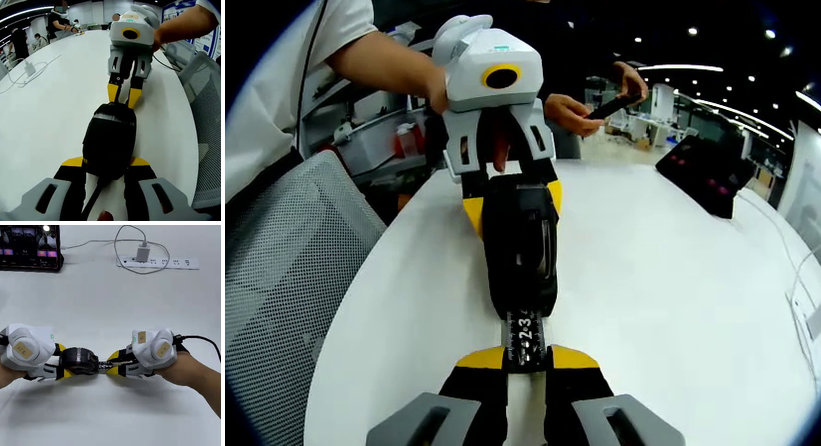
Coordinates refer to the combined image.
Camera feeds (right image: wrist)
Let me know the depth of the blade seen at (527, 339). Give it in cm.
11.4 centimeters.

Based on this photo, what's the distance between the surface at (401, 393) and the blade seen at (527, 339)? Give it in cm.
10.1 centimeters.

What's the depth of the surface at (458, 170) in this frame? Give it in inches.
6.6 inches.

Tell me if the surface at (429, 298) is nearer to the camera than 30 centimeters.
Yes.

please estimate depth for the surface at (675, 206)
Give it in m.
0.285 meters.

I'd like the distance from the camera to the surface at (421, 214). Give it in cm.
29.9 centimeters.

